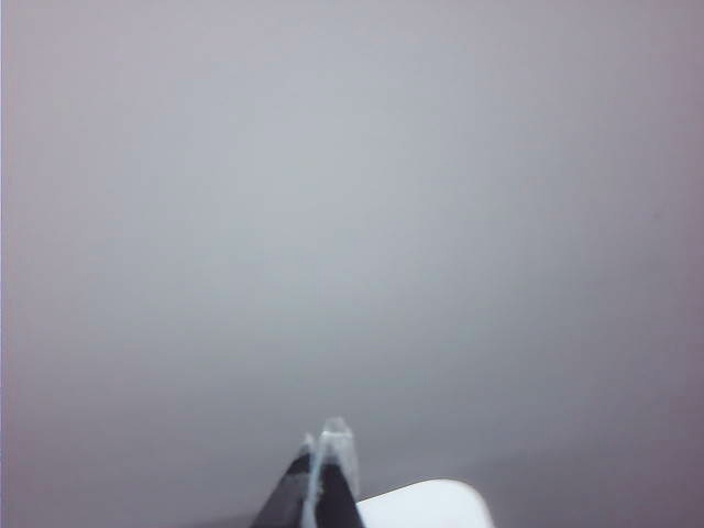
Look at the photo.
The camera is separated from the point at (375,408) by 84.1 cm.
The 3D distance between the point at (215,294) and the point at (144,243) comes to 13.1 cm.
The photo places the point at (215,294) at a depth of 79.2 cm.
